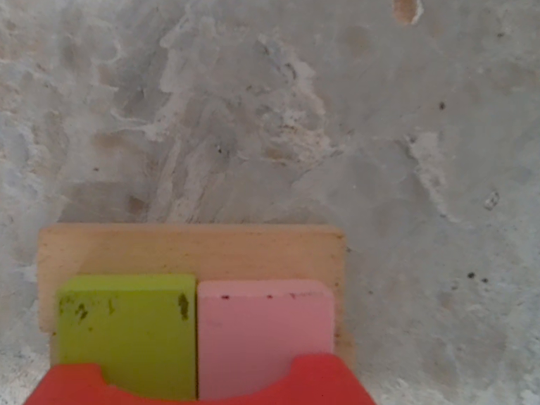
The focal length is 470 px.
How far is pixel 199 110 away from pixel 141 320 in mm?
55

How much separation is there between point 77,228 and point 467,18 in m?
0.114

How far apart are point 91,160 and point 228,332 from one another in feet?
0.190

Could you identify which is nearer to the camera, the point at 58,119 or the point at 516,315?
the point at 58,119

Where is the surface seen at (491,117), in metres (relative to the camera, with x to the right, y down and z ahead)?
(0.057, -0.021, 0.138)

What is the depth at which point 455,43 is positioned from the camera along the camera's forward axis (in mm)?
136

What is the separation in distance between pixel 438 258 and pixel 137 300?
3.29 inches

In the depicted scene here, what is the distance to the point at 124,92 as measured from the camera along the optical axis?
0.123 meters

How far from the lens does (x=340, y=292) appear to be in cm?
12.0

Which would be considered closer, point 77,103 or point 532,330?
point 77,103

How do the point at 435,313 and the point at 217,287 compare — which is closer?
the point at 217,287

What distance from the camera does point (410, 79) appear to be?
0.440 feet

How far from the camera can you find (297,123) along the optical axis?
13.0 centimetres

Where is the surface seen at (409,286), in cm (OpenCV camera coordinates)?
(3.7, 2.2, 13.7)

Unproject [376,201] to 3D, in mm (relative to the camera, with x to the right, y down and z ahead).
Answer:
(27, 0, 134)

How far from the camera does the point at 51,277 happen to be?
4.29 inches

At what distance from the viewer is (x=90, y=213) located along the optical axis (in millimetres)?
123

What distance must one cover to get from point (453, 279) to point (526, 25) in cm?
6.6

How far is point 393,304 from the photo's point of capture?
0.136 m

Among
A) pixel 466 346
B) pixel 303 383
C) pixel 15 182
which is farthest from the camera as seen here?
pixel 466 346

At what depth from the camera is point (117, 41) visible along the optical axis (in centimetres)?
12.2

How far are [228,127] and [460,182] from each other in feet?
0.211

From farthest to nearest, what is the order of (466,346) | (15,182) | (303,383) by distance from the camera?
(466,346), (15,182), (303,383)
